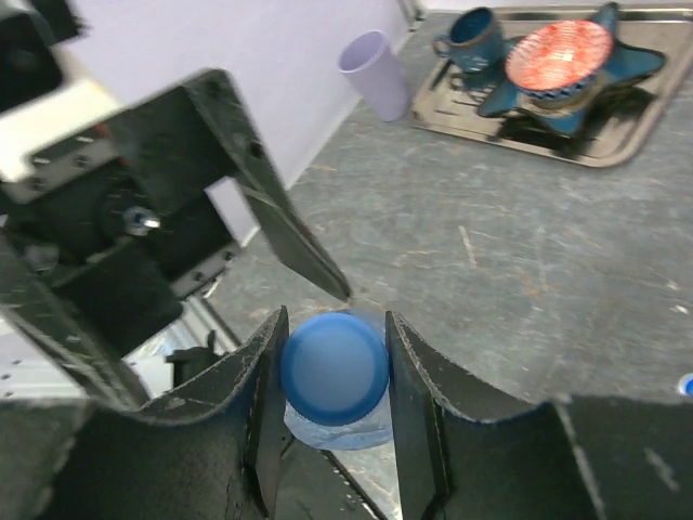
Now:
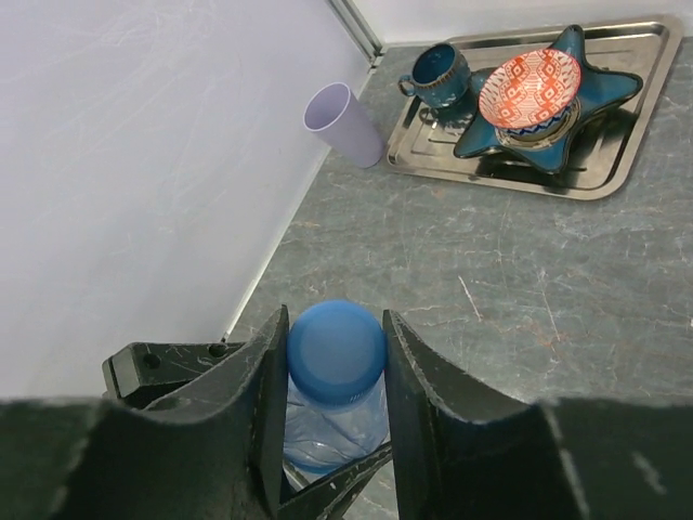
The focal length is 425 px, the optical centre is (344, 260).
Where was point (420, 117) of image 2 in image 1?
[449, 82]
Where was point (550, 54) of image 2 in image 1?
[585, 26]
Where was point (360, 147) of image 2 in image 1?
[386, 98]
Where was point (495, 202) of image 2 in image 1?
[507, 162]
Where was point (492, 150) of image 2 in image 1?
[512, 112]
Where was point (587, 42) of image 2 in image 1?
[621, 23]
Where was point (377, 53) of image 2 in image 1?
[417, 18]
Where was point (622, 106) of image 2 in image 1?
[643, 85]
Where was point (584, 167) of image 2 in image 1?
[596, 137]
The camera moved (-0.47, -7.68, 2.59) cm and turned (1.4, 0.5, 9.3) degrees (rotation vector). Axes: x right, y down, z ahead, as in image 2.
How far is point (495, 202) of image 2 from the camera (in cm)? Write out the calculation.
In image 1: (507, 162)
Lens distortion: small
Without the rotation = (507, 162) rotated by (-1.4, -0.5, -9.3) degrees = (485, 149)
Disparity in y = 149 - 202 = -53 px
Pixels from centre = 149 - 260 = -111 px
Depth = (focal length × move down - pixels from centre × move ahead) / disparity = (425 × (-7.68) - (-111) × 2.59) / (-53) = (-3264 - (-287.49)) / (-53) = -2976.51 / (-53) = 56.2 cm
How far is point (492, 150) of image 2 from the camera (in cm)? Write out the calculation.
In image 1: (512, 112)
Lens distortion: small
Without the rotation = (512, 112) rotated by (-1.4, -0.5, -9.3) degrees = (481, 99)
Disparity in y = 99 - 150 = -51 px
Pixels from centre = 99 - 260 = -161 px
Depth = (focal length × move down - pixels from centre × move ahead) / disparity = (425 × (-7.68) - (-161) × 2.59) / (-51) = (-3264 - (-416.99)) / (-51) = -2847.01 / (-51) = 55.8 cm
